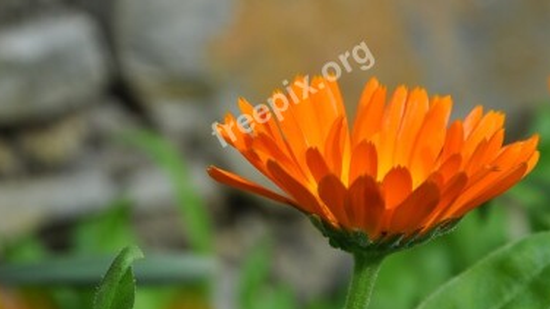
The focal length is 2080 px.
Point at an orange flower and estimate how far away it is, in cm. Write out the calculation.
Pixel: (378, 163)
Endpoints: (211, 169), (530, 169)
Span in the image = 530 − 211 = 319 px
Real span ≈ 5.5 cm
Depth = focal length × real span / span in the image = 2080 × 5.5 / 319 = 35.9 cm
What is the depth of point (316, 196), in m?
0.36
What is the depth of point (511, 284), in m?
0.40
